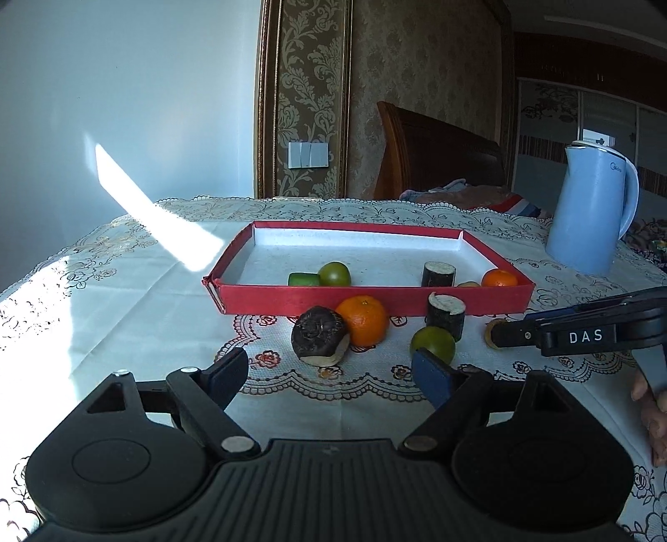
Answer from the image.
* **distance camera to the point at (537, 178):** 291 centimetres.
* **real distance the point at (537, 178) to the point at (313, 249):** 366 centimetres.
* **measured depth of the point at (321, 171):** 109 centimetres.
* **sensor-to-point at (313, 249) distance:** 42 centimetres.
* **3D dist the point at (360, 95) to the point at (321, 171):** 42 centimetres.
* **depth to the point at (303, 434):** 16 centimetres.
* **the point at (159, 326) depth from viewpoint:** 24 centimetres.
